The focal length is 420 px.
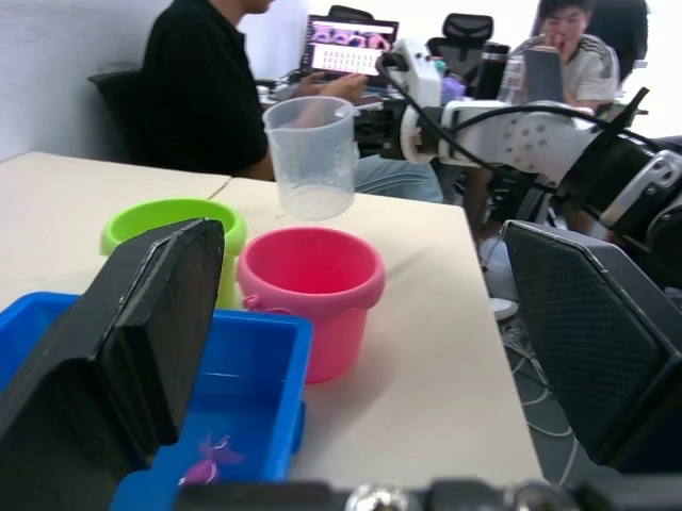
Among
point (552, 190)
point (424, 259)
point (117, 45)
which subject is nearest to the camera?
point (552, 190)

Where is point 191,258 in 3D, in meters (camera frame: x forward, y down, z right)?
(0.075, 0.001, -0.026)

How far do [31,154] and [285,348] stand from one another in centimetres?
74.4

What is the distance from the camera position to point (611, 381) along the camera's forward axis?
0.06 m

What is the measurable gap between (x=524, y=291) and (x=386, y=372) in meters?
0.25

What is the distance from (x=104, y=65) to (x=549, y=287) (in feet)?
3.36

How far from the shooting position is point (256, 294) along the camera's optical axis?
10.81 inches

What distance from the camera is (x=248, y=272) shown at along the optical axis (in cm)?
28.4

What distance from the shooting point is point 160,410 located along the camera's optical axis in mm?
65

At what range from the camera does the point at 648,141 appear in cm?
30.7

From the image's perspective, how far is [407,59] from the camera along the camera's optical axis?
1.255 ft

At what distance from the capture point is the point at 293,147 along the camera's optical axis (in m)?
0.36

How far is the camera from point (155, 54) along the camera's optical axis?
83.3cm

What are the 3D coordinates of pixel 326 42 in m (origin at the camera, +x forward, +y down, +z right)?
(1.244, -0.641, -0.032)

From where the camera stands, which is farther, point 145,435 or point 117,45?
point 117,45

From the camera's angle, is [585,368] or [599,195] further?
[599,195]

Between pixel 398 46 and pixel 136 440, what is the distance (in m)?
0.41

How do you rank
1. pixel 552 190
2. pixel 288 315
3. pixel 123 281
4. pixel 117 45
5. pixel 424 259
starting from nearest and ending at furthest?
pixel 123 281 < pixel 288 315 < pixel 552 190 < pixel 424 259 < pixel 117 45

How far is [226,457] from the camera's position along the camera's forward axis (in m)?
0.24

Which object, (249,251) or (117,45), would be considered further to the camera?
(117,45)

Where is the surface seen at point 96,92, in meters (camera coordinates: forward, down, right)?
(0.850, -0.336, -0.497)

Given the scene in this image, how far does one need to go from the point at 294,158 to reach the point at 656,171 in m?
0.28

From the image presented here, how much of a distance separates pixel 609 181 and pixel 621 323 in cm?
30.7
